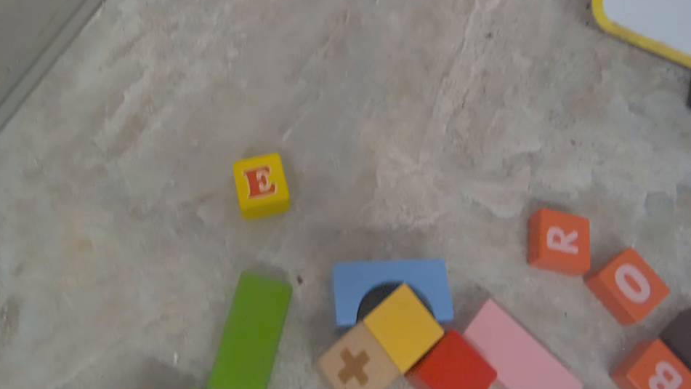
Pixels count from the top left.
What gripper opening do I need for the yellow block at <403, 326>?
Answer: approx. 2.8 cm
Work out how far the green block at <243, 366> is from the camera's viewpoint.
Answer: approx. 24.3 cm
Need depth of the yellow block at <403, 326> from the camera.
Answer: approx. 23.9 cm
